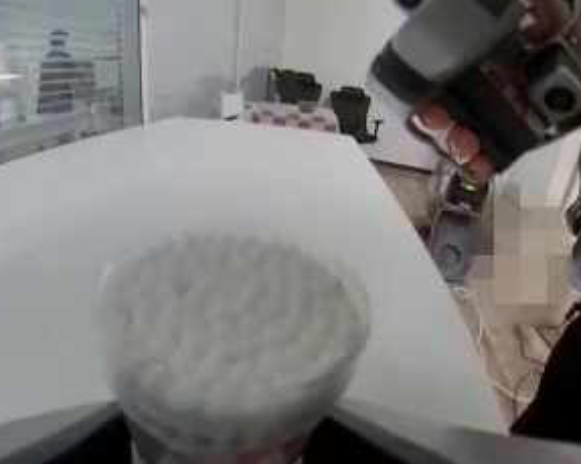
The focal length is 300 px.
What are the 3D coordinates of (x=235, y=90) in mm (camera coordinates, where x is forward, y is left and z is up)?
(1713, 292, 842)

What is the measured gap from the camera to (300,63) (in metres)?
3.397

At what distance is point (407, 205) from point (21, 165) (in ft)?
9.768

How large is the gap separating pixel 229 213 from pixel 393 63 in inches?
8.49

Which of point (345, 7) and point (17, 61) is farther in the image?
point (345, 7)

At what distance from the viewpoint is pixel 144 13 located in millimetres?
672

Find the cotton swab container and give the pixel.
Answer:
(231, 349)

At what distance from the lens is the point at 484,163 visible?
0.170 metres

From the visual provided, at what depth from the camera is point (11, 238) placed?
0.187 m

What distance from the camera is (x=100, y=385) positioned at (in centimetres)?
10.6

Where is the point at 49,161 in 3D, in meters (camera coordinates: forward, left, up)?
(0.393, 0.384, 0.127)

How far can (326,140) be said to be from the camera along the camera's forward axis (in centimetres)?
79.4

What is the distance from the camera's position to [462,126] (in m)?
0.154

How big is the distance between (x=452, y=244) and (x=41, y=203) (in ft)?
6.832

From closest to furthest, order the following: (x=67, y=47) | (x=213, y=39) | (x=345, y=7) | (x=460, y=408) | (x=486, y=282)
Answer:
1. (x=460, y=408)
2. (x=67, y=47)
3. (x=213, y=39)
4. (x=486, y=282)
5. (x=345, y=7)

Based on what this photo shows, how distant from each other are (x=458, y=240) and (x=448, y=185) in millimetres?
396

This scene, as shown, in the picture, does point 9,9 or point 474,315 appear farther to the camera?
point 474,315

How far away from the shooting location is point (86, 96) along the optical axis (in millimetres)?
555
